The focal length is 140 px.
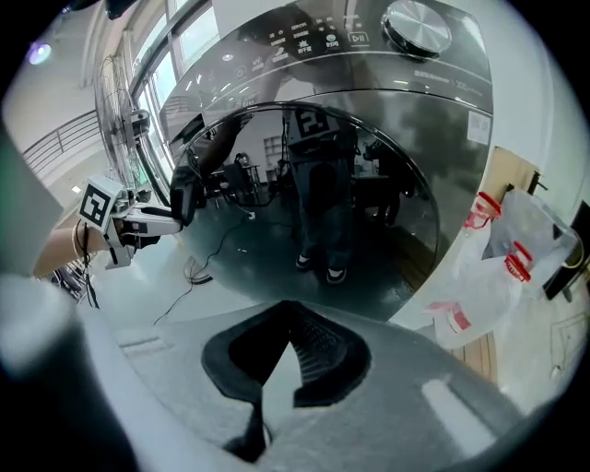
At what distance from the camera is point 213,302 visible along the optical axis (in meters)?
0.719

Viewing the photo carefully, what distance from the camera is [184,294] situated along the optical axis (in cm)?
78.1

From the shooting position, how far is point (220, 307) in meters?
0.695

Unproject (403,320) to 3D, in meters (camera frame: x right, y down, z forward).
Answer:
(0.430, 0.331, 0.404)

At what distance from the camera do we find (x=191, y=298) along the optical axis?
2.481 ft

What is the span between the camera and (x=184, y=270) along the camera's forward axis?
91.5 cm

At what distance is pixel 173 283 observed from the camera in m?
0.867

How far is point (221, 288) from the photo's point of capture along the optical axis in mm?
787

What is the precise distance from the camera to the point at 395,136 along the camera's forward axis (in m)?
0.114

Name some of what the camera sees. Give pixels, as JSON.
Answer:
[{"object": "door glass", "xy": [314, 184]}]
